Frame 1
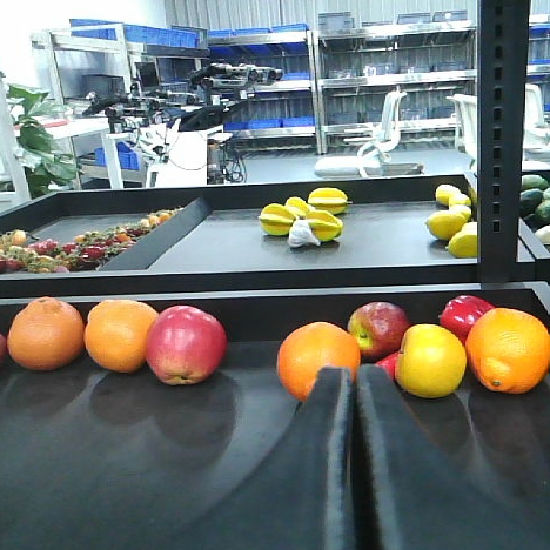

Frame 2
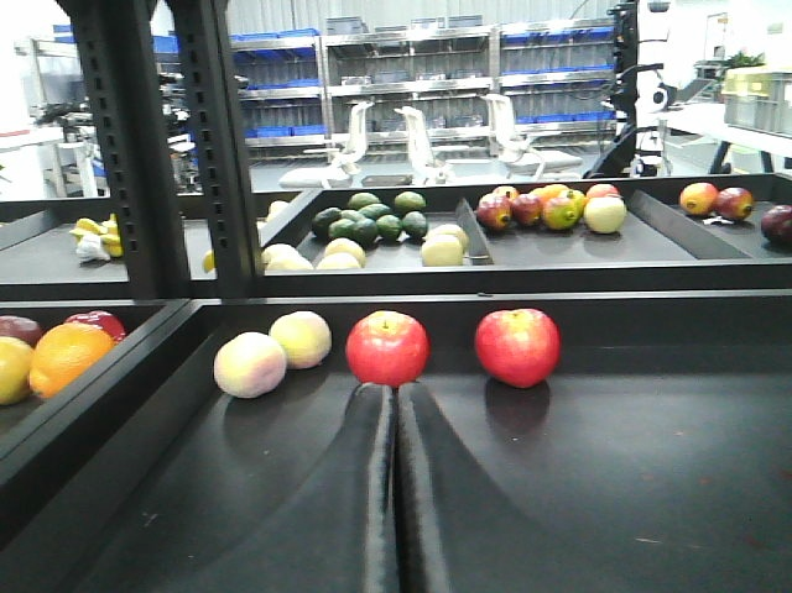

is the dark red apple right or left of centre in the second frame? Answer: right
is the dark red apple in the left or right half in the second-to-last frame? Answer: left
